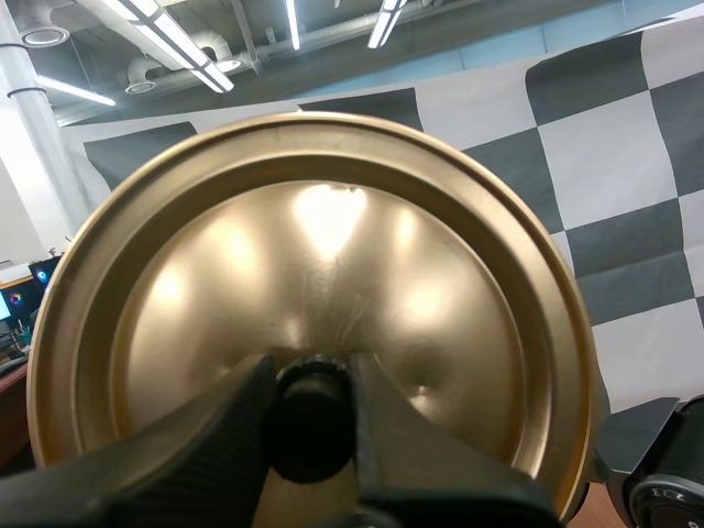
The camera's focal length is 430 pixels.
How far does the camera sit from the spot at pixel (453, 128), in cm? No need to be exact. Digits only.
63

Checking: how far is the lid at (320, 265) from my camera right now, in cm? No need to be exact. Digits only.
15

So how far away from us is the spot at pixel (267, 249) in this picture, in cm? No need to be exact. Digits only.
15

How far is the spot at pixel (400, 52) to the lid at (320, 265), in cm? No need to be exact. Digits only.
588

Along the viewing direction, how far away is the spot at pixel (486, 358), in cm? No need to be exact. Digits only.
15

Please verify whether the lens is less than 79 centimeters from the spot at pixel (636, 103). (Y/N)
Y.

